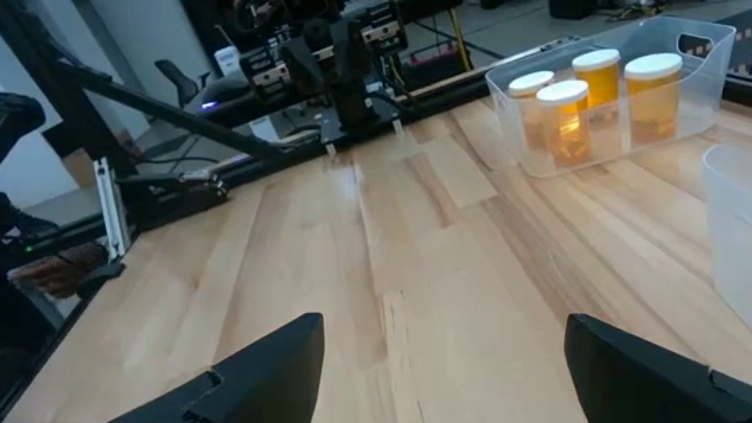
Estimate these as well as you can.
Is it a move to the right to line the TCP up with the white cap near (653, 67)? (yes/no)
Yes

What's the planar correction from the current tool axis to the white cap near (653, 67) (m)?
It's 0.203m right and 0.070m up in the gripper's frame.

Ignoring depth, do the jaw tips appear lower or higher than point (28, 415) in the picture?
The jaw tips are higher in the picture.

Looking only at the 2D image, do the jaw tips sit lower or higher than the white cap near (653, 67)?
The jaw tips are lower in the 2D image.

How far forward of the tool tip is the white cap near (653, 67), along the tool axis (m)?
Around 0.328m to go.

